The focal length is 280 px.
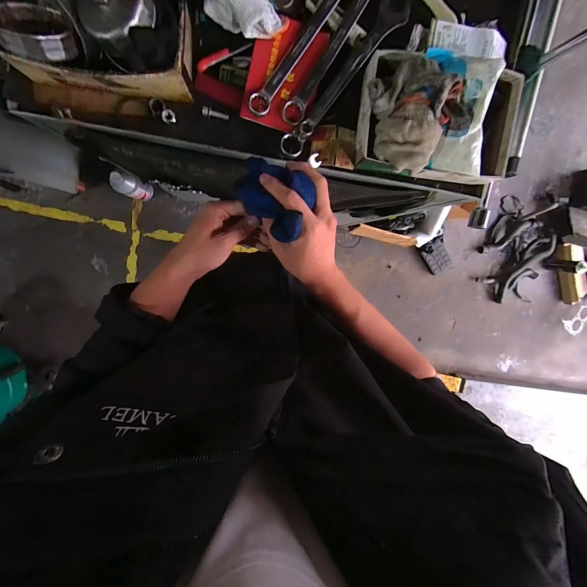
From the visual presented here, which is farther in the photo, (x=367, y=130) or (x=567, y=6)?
(x=567, y=6)

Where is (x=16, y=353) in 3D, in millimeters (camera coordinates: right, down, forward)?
(-1242, 270, 1235)

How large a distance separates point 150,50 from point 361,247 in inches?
50.03

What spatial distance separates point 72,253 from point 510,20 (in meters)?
1.706

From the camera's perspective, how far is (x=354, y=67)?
0.407m

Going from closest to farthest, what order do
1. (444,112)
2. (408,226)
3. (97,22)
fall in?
(97,22)
(444,112)
(408,226)

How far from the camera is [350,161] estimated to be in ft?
1.398

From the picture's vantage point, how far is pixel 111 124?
39.4 centimetres

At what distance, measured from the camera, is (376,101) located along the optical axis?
1.209 ft

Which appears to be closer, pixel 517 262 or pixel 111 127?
pixel 111 127

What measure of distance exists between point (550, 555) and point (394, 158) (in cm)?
40.3

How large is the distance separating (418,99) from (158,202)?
1233mm

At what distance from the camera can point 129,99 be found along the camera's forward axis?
389mm

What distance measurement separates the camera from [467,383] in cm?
156.4

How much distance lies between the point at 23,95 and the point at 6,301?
1.377 meters

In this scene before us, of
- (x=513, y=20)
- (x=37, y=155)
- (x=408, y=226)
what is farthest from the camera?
(x=408, y=226)

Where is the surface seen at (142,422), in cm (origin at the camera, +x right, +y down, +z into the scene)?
(-10.9, 9.3, 19.9)

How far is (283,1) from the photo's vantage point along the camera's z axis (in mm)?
392

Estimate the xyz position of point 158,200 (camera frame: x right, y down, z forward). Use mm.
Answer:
(-626, -431, 1281)

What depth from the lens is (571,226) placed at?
1447 mm

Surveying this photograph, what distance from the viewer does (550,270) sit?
5.114ft

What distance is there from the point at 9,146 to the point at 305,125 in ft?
3.383

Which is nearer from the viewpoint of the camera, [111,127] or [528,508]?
[528,508]
